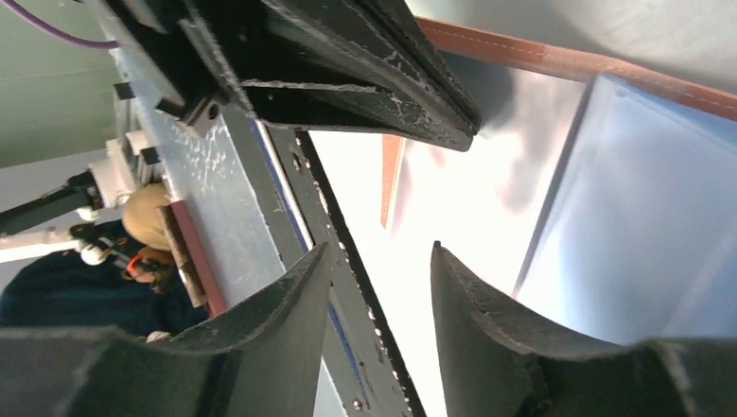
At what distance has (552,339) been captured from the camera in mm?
69

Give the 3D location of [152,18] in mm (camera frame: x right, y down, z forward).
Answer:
(-54, -48, 104)

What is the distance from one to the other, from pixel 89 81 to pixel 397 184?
168.7 cm

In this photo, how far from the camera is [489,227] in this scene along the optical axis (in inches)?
7.06

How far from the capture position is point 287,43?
13.0 cm

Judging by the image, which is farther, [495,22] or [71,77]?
[71,77]

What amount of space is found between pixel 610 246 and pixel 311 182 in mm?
206

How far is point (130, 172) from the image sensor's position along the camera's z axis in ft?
3.041

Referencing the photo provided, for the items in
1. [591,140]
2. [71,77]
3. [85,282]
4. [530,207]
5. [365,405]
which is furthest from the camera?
[71,77]

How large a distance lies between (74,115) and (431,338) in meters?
1.878

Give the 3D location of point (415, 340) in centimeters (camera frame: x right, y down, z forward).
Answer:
(3.1, 8.4, 25.9)

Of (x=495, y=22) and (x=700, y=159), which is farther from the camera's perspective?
(x=495, y=22)

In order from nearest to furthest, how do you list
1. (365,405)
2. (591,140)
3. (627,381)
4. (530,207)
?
(627,381), (591,140), (530,207), (365,405)

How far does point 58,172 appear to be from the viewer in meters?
1.789

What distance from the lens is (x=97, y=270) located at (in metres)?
1.160

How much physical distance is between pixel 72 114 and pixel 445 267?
6.339 feet

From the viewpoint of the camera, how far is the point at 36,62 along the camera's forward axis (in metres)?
1.306

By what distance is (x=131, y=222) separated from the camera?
2.565ft

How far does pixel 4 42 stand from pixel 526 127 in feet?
5.159

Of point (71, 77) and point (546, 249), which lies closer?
point (546, 249)

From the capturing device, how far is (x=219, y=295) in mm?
644

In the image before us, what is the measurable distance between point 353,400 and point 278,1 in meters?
0.343

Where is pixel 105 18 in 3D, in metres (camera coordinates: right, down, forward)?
(-0.070, -0.051, 0.110)
